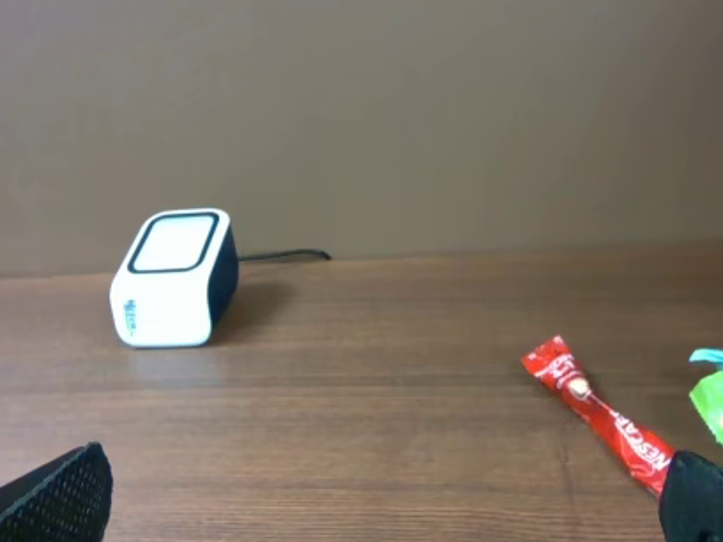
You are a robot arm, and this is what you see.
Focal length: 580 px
(1) Is point [16, 278] farther from the camera than point [30, 334]?
Solution: Yes
(2) Distance of point [191, 415] from the lens? Answer in a sentence.
Solution: The z-distance from the camera to point [191, 415] is 42.4 cm.
(3) How far away from the viewer does point [336, 59] sit? Answer in a sentence.
Solution: Point [336, 59] is at a depth of 55.6 cm.
(4) Report the depth value at point [197, 242]. Answer in a sentence.
Solution: The distance between the lens and point [197, 242] is 53.1 cm.
(5) Where along the depth axis is point [633, 278], counting from the camera? Answer in a sentence.
Solution: The depth of point [633, 278] is 54.0 cm.
(6) How far is point [266, 103] from where the picture was taken? Answer in a sentence.
Solution: Relative to the camera, point [266, 103] sits at a depth of 58.4 cm.
